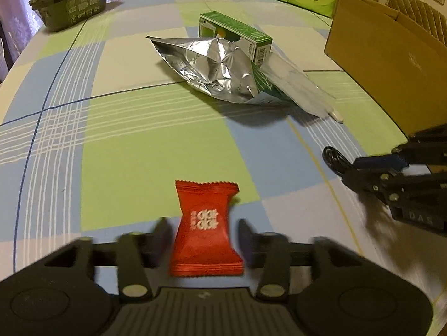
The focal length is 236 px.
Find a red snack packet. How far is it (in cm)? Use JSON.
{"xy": [206, 226], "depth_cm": 14.3}
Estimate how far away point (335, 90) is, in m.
0.281
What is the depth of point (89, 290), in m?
0.056
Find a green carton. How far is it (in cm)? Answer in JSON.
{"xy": [237, 32], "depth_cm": 24.9}
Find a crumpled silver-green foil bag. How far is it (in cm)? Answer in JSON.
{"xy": [216, 65], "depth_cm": 23.3}
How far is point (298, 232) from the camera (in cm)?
16.8
